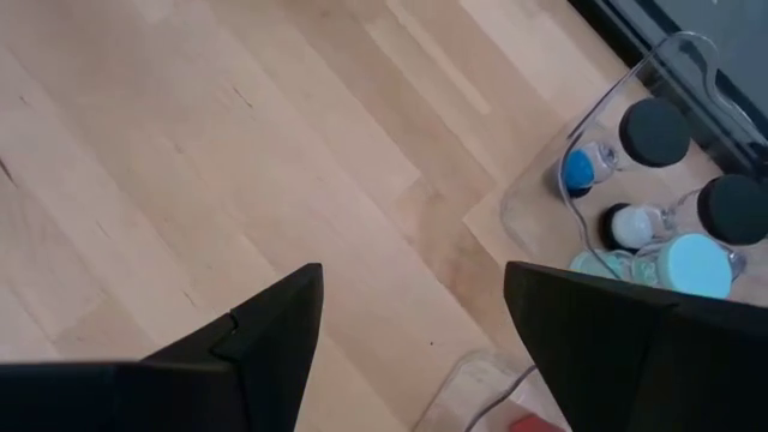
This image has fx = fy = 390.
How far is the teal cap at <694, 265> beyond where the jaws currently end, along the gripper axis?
Around 11.6 centimeters forward.
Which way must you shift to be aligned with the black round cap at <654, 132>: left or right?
Should be right.
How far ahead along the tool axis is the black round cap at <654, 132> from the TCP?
Roughly 15.7 centimeters.
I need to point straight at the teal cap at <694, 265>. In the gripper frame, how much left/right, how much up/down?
Go 18.1 centimeters to the right and 5.7 centimeters down.
